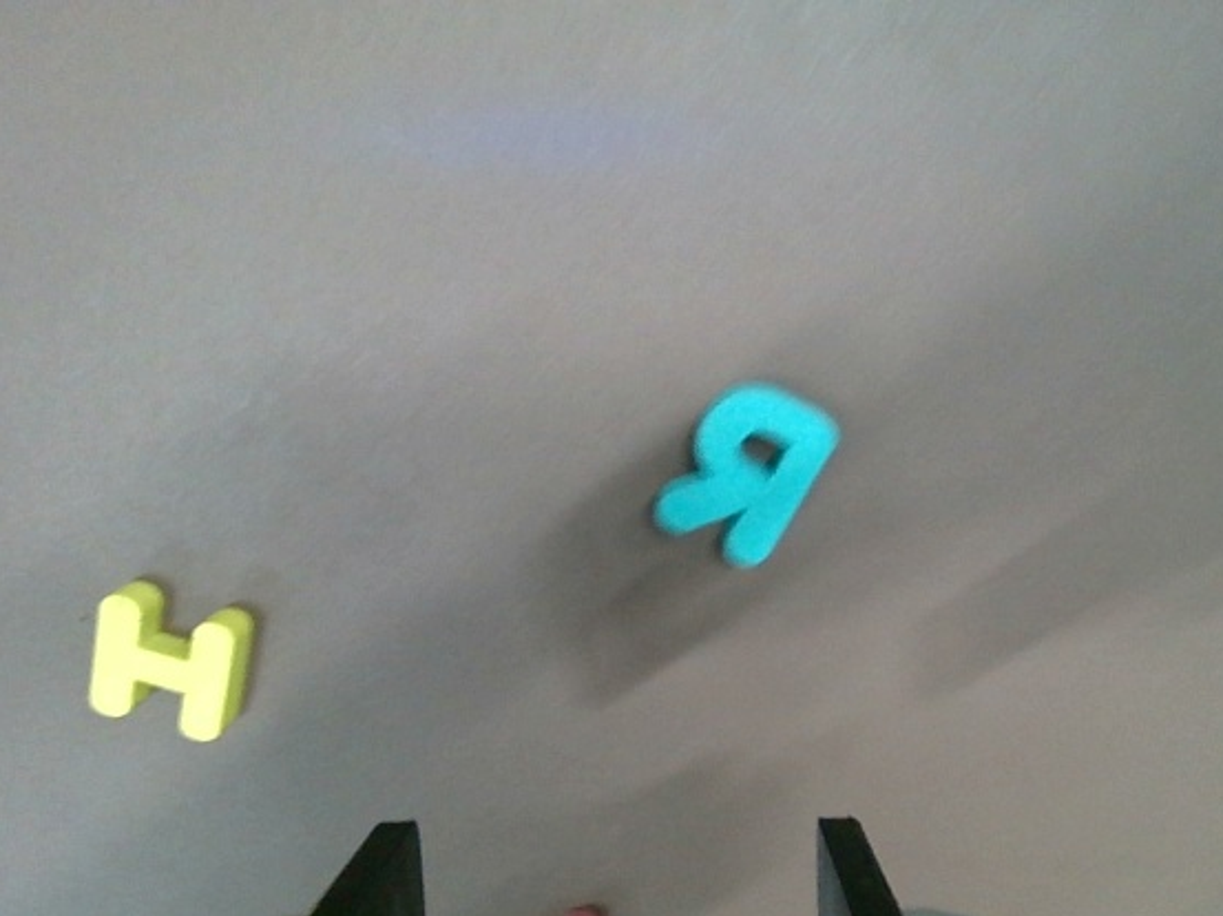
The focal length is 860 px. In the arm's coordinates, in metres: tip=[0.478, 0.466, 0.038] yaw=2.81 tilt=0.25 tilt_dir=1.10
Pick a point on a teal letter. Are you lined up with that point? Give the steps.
Teal letter: at (748, 476)
Going straight down, the gripper lands at: (633, 725)
Gap right in the picture ~ 0.026 m
Gap up in the picture ~ 0.064 m
Picture right, in the arm's axes = (cos(yaw), sin(yaw)) = (cos(2.81), sin(2.81)) = (-0.946, 0.326)
Picture up, in the arm's axes = (-sin(yaw), cos(yaw)) = (-0.326, -0.946)
Move = gap right * picture right + gap up * picture up = 0.026 * (-0.946, 0.326) + 0.064 * (-0.326, -0.946) = (-0.045, -0.052) m
Goal = tip + move = (0.478, 0.466) + (-0.045, -0.052) = (0.433, 0.414) m
Distance to move = sqrt((-0.045)**2 + (-0.052)**2) = 0.069 m
Lined up (within 0.02 m)? 0.069 >= 0.02, so no
